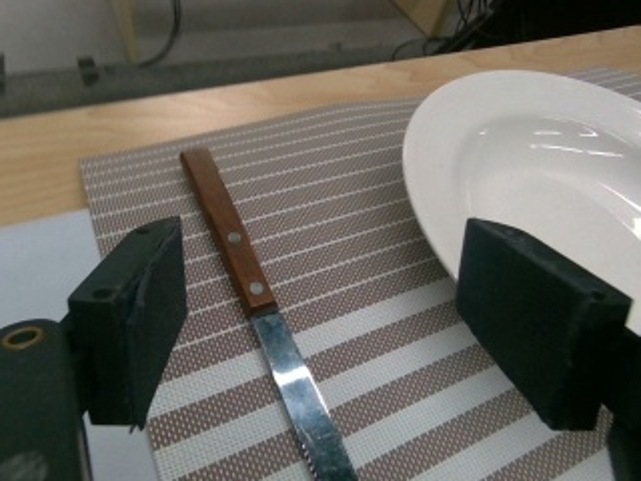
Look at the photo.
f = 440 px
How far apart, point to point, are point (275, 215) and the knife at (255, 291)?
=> approximately 53 mm
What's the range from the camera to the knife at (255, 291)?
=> approximately 185 mm
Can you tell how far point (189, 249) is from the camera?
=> approximately 202 mm
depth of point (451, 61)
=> approximately 393 mm
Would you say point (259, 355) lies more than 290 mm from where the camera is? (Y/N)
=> N
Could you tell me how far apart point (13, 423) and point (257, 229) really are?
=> approximately 173 mm
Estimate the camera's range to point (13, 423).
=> approximately 46 mm
